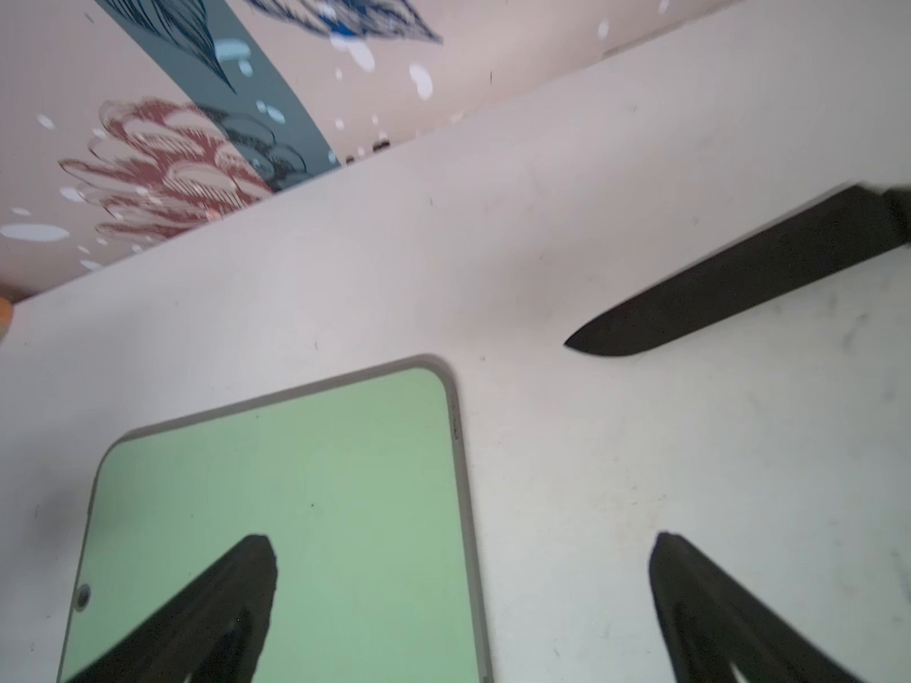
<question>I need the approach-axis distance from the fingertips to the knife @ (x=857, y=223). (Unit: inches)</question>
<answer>6.7</answer>
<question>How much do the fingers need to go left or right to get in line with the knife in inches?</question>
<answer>9.2 right</answer>
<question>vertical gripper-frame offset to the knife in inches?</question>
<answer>1.8 up</answer>
